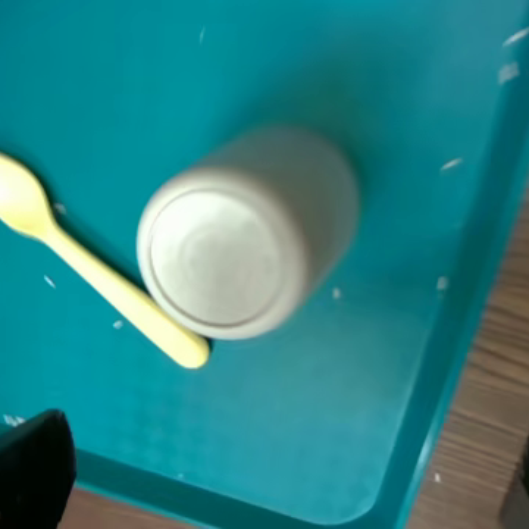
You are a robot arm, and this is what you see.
<question>how far away is the yellow spoon at (3, 184) from the camera in this shot</question>
<answer>The distance from the camera to the yellow spoon at (3, 184) is 24.1cm.</answer>
<question>Looking at this frame, how far are the fingertips from the white cup at (249, 221)?</question>
<answer>The white cup at (249, 221) lies roughly 6.6cm from the fingertips.</answer>
<question>Alignment to the yellow spoon at (3, 184), two components please: lateral and vertical.</question>
<answer>The alignment correction needed for the yellow spoon at (3, 184) in the gripper frame is 15.1cm to the left and 0.7cm up.</answer>
